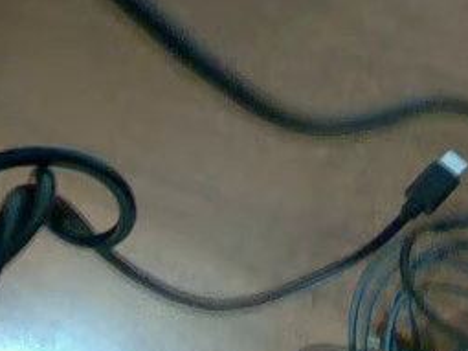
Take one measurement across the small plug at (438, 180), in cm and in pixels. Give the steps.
True span ≈ 5.0 cm
Endpoints: (404, 215), (461, 158)
Apparent span = √((461 - 404)² + (215 - 158)²) = 81 px
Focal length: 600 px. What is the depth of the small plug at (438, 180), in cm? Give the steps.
Depth = focal length · true span / apparent span = 600 · 5.0 / 81 = 37.0 cm
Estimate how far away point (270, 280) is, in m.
0.41
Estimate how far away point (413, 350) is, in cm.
35.7
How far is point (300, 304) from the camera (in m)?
0.40
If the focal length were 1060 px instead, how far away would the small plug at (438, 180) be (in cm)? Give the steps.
Depth = focal length · true span / apparent span = 1060 · 5.0 / 81 = 65.4 cm
